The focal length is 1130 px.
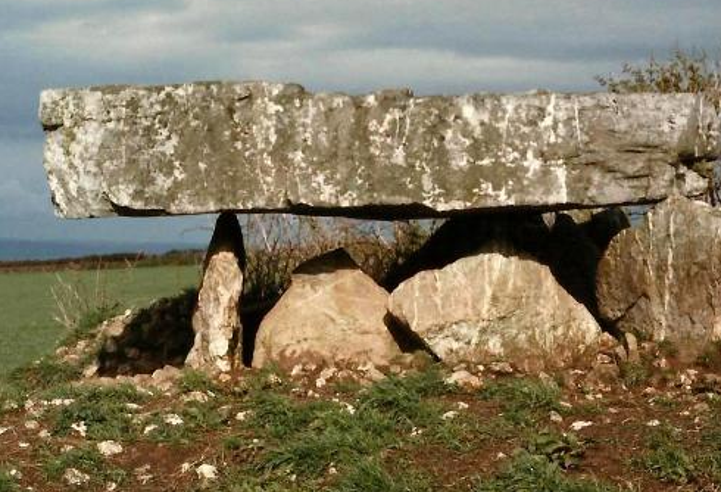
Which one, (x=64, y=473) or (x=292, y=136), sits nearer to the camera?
(x=64, y=473)

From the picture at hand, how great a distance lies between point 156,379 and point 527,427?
4.23 m

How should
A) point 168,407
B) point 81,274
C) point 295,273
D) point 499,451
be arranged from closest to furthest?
point 499,451
point 168,407
point 295,273
point 81,274

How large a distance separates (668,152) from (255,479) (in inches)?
211

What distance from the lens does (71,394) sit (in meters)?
11.1

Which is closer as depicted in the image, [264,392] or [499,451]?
[499,451]

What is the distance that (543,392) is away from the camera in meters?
9.63

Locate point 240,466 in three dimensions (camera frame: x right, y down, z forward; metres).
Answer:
(-0.93, 1.71, 8.82)

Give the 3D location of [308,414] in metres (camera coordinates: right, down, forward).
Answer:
(-0.44, 1.42, 9.50)

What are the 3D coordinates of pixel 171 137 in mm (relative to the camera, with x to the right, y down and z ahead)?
(-1854, -1063, 11223)

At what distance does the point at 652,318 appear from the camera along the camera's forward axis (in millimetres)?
11068

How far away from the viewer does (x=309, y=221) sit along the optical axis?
637 inches

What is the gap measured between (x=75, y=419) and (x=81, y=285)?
874cm

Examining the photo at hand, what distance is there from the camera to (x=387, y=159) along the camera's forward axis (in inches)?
429

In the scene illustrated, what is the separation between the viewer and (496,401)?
31.9ft

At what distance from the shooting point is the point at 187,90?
11208mm

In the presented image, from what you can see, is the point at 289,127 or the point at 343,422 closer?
the point at 343,422

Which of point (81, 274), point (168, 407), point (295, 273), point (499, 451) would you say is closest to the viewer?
point (499, 451)

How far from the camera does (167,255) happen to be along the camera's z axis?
34727mm

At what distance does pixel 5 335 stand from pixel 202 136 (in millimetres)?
9341

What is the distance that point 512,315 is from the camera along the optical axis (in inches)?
439

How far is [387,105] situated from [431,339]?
7.61 ft

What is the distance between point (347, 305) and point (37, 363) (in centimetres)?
540
